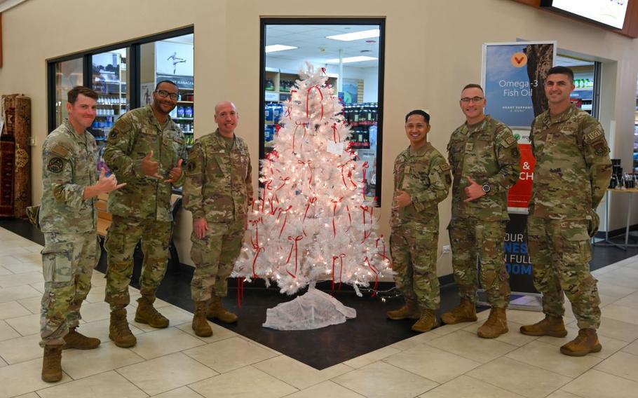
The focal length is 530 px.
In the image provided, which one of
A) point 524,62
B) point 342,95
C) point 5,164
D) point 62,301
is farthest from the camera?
point 5,164

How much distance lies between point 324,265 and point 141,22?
3.80 metres

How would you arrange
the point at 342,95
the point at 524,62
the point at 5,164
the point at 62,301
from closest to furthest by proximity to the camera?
the point at 62,301, the point at 524,62, the point at 342,95, the point at 5,164

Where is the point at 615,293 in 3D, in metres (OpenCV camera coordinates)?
(2.98, 0.95, 5.33)

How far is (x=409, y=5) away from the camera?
4.98 metres

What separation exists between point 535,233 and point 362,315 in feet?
5.00

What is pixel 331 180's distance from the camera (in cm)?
454

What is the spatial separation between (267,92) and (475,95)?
7.10 ft

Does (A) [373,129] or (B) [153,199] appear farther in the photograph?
(A) [373,129]

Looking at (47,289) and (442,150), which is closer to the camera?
(47,289)

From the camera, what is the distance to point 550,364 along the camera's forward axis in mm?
3477

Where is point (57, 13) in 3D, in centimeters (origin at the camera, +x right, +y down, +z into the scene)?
(-410, -291, 830)

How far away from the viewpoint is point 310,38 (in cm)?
593

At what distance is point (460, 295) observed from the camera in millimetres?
4328

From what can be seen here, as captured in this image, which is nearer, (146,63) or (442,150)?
(442,150)

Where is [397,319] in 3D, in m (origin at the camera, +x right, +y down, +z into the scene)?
(0.64, 0.98, 4.32)

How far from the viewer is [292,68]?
5453 millimetres

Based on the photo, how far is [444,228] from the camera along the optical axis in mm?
5305

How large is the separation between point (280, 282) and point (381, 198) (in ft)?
4.50

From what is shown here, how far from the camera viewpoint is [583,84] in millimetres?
8922

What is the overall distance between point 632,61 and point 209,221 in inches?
292

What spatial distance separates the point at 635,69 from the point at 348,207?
247 inches

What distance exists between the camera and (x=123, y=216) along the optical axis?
3721 mm
